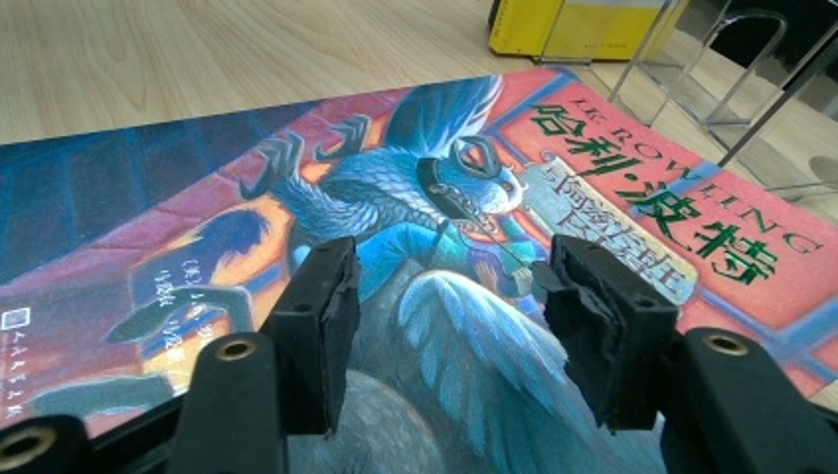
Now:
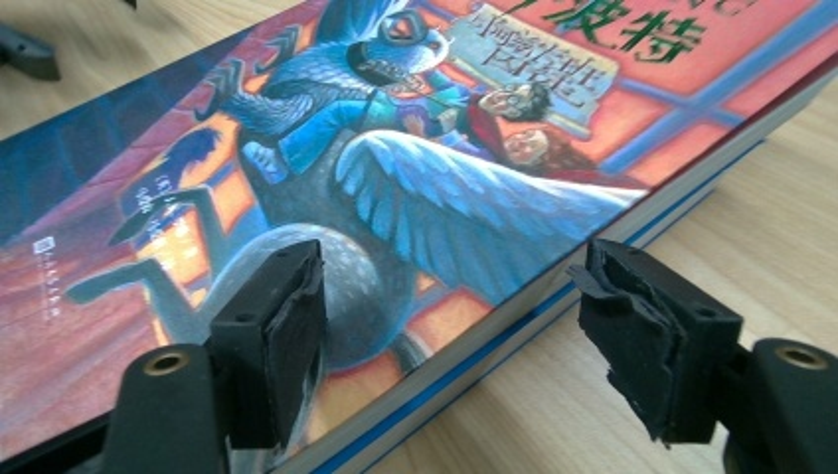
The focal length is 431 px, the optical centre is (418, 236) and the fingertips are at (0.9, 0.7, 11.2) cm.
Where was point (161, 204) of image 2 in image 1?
[184, 299]
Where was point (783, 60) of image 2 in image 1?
out of view
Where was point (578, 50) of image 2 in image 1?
[654, 241]
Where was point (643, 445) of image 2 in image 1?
out of view
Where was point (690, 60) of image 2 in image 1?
[768, 289]
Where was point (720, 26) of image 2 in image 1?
[791, 261]
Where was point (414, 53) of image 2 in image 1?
[487, 189]
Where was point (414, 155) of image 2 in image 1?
[486, 313]
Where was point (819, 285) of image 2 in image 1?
out of view
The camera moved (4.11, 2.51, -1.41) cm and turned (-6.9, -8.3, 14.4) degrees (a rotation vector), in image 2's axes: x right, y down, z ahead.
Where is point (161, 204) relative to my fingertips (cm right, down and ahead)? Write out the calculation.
In image 1: (184, 299)
Lens distortion: small
With the camera's turn undone = (184, 299) rotated by (6.9, 8.3, -14.4) degrees = (277, 289)
Disparity in x = 277 - 161 = 116 px
Pixels from centre = 277 - 418 = -141 px
Depth = (focal length * move right - pixels from centre * move ahead) / disparity = (431 * 4.11 - (-141) * (-1.41)) / 116 = (1771.41 - 198.81) / 116 = 1572.6 / 116 = 13.6 cm
Right of the camera = (x - centre x) * depth / focal length = (161 - 418) * 13.6 / 431 = -8.1 cm
Down from the camera = (y - centre y) * depth / focal length = (204 - 236) * 13.6 / 431 = -1.0 cm
From the fingertips = (right, down, depth) - fingertips = (-8.1, -1.0, 13.6) - (0.9, 0.7, 11.2) = (-9.0, -1.7, 2.4) cm
If I closed now, would that point be between the fingertips? no
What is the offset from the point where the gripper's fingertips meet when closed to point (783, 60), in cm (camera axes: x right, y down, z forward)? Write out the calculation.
In image 1: out of view, so can't triangulate
Estimated depth ≈ 12.1 cm
Right of the camera ≈ 10.4 cm
Down from the camera ≈ -5.0 cm
From the fingertips = (right, down, depth) - fingertips = (10.4, -5.0, 12.1) - (0.9, 0.7, 11.2) = (9.5, -5.7, 0.9) cm
If I closed now, would that point be between the fingertips? no
